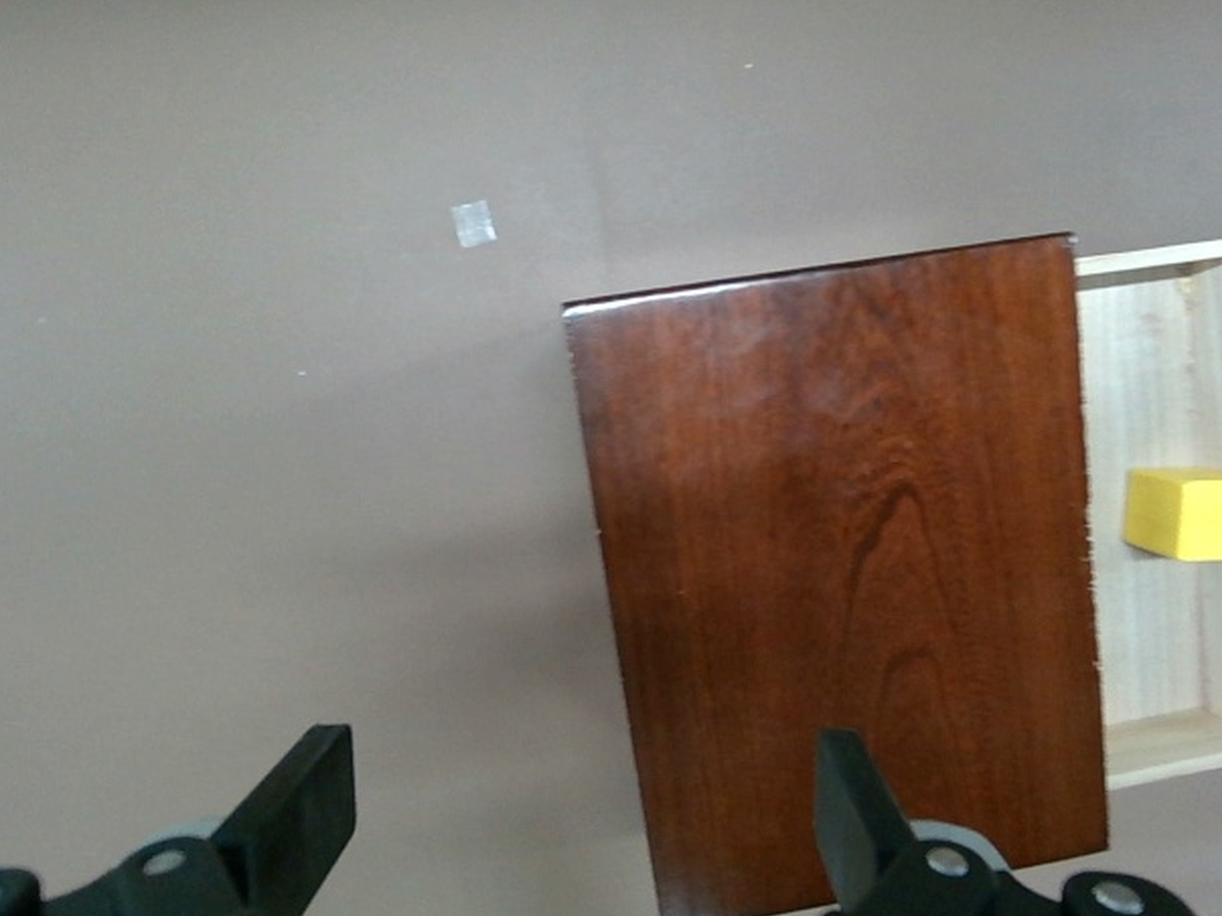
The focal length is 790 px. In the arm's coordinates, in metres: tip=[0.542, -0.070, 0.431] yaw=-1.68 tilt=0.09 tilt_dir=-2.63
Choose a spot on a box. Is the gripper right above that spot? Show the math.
Box: pixel (854, 566)
Going straight down, the gripper lands at: (590, 502)
Gap right in the picture ~ 0.133 m
Gap up in the picture ~ -0.039 m
Picture right, in the arm's axes = (cos(yaw), sin(yaw)) = (cos(-1.68), sin(-1.68)) = (-0.109, -0.994)
Picture up, in the arm's axes = (-sin(yaw), cos(yaw)) = (0.994, -0.109)
Move = gap right * picture right + gap up * picture up = 0.133 * (-0.109, -0.994) + (-0.039) * (0.994, -0.109) = (-0.053, -0.128) m
Goal = tip + move = (0.542, -0.070) + (-0.053, -0.128) = (0.489, -0.198) m
Distance to move = sqrt((-0.053)**2 + (-0.128)**2) = 0.139 m
Lined up (within 0.02 m)? 0.139 >= 0.02, so no
